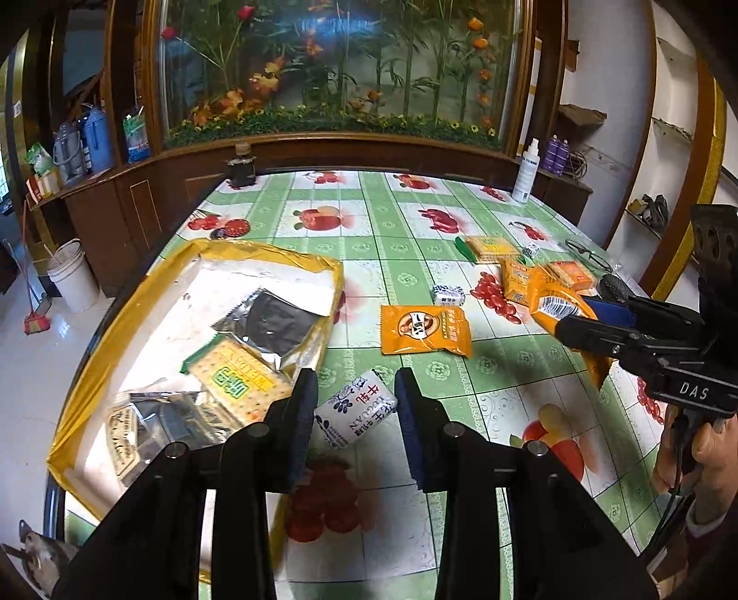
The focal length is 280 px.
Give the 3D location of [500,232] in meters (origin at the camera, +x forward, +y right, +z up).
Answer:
(0.456, 0.264, 0.127)

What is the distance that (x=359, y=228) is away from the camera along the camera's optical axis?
41.3cm

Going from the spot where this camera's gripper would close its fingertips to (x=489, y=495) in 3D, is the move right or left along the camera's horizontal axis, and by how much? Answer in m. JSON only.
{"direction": "right", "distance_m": 0.032}

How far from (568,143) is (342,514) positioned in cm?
174.7

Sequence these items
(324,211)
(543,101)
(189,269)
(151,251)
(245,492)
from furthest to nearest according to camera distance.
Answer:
(543,101)
(324,211)
(151,251)
(189,269)
(245,492)

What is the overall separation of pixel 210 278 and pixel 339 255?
163 millimetres

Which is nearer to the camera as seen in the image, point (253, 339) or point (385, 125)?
point (253, 339)

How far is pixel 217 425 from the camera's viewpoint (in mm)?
163

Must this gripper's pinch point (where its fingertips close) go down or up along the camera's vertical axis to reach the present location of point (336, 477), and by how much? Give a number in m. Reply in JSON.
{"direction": "down", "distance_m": 0.085}

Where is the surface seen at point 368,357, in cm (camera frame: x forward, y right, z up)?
(24.8, 1.2, -4.8)

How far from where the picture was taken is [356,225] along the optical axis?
0.421 metres

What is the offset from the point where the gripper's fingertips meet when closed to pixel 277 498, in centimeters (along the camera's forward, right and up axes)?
(0.1, -4.4, -7.8)

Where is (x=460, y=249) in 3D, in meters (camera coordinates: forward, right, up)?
(0.383, 0.151, 0.076)

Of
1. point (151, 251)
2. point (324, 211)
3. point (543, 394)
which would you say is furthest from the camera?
point (324, 211)

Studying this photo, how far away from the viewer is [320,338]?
23.1 centimetres

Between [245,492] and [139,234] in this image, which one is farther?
[139,234]

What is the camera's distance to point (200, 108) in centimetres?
94.3

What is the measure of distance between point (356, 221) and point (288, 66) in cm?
103.0

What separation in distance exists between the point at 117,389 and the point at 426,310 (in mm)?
316

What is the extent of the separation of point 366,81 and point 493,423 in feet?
4.483

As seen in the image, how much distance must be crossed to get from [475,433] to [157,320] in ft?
0.966

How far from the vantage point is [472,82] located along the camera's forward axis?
1015 millimetres

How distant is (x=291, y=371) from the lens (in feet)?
0.708

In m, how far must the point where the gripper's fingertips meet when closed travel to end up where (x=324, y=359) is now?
0.116

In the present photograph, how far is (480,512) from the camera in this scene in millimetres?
45

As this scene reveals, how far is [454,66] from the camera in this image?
3.151 feet

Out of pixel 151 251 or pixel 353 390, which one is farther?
pixel 151 251
